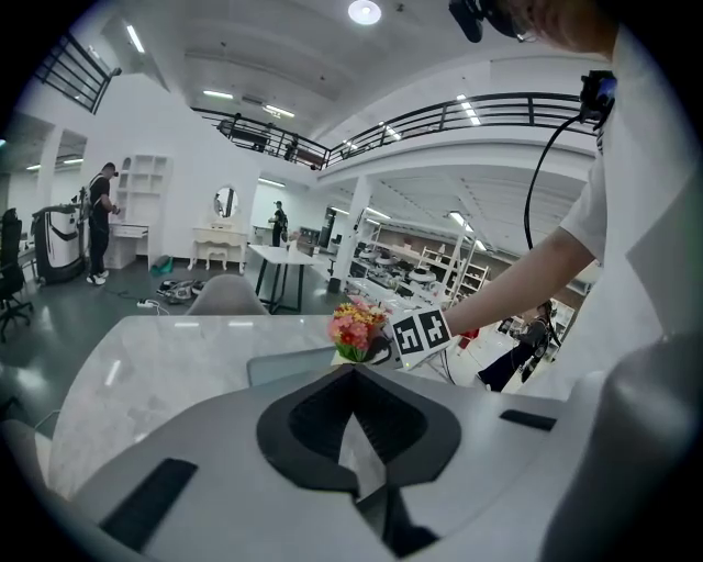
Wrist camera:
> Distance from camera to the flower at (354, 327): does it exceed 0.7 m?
Nope.
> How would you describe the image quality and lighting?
The room is lit by white ceiling lights, and the wide fisheye view is strongly distorted with dark corners.
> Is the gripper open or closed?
It's hard to tell from this view whether the gripper is open or closed.
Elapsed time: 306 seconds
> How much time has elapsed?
306 seconds
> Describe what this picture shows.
A fisheye view of a large white indoor workspace with a railed upper level, where an arm wearing a black-and-white marker reaches past a bunch of colourful flowers on a pale table while other people stand in the background.
